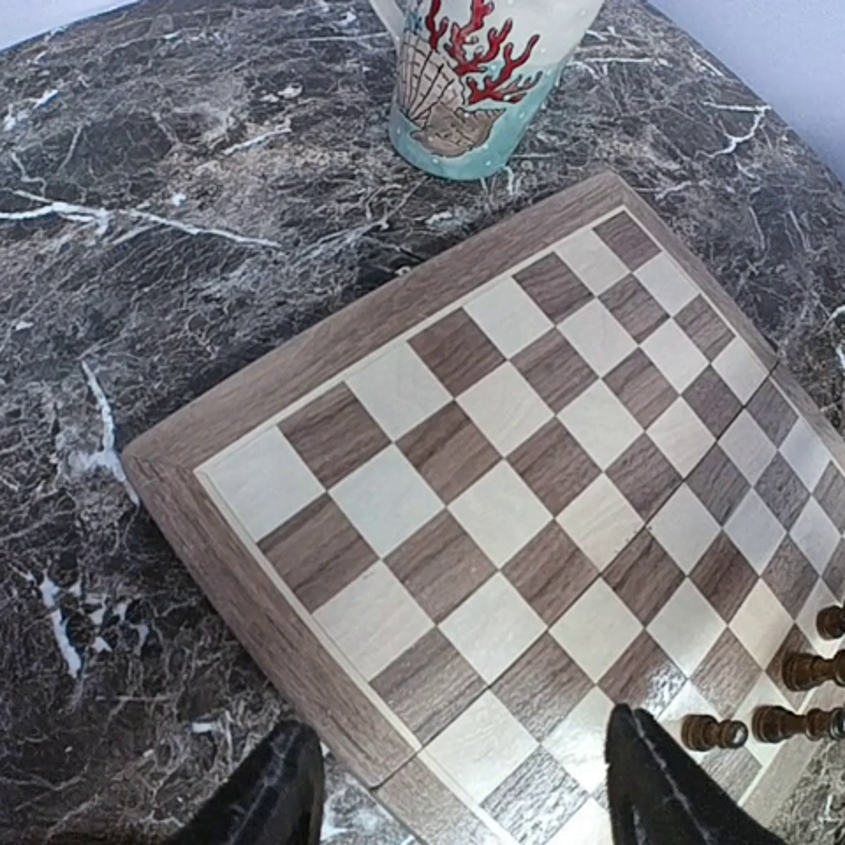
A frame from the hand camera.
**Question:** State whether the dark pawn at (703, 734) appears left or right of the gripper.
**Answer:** To grasp the dark pawn at (703, 734), the jaws have to slide right.

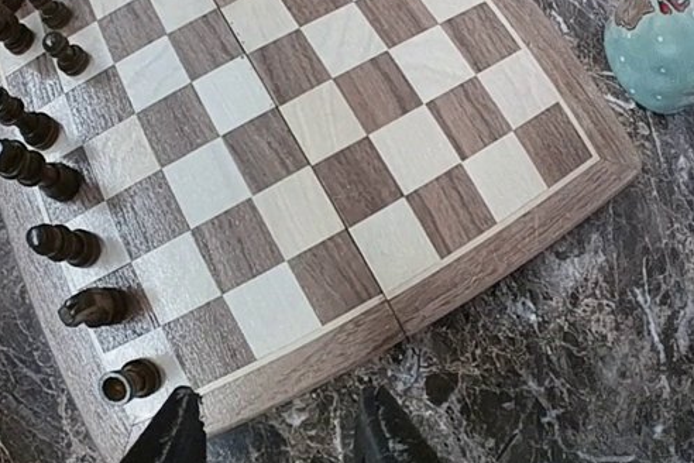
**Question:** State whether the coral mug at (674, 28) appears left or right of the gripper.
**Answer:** To grasp the coral mug at (674, 28), the jaws have to slide right.

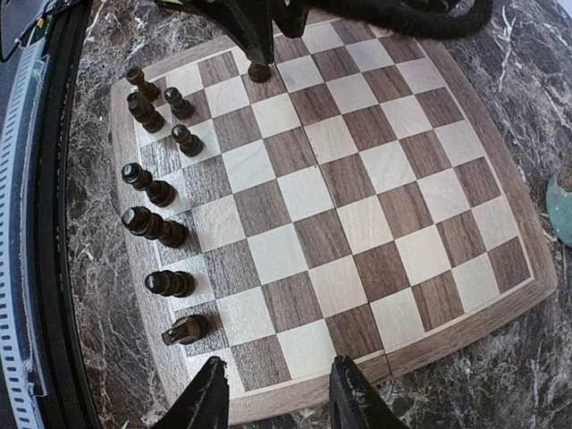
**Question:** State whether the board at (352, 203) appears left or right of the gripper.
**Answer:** To grasp the board at (352, 203), the jaws have to slide right.

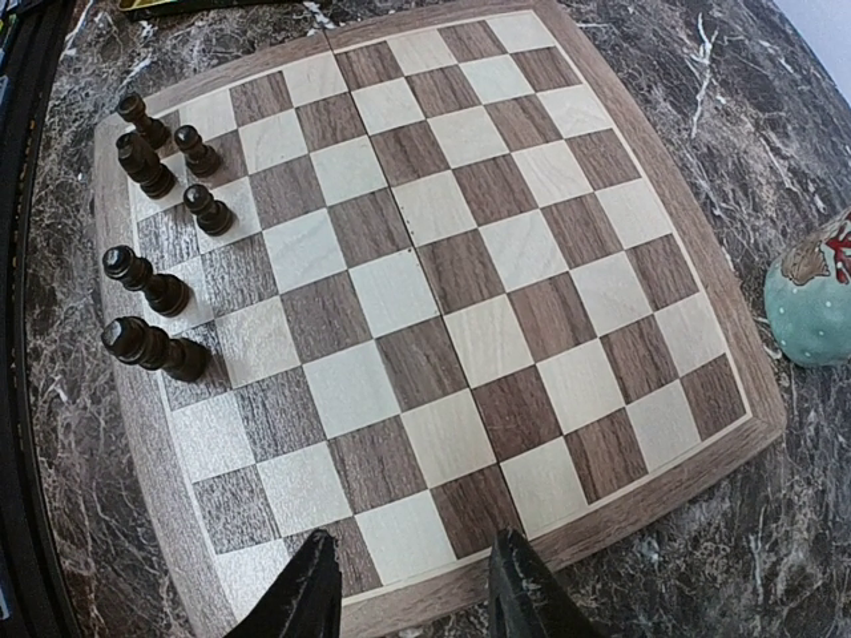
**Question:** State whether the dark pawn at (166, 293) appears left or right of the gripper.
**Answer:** To grasp the dark pawn at (166, 293), the jaws have to slide left.

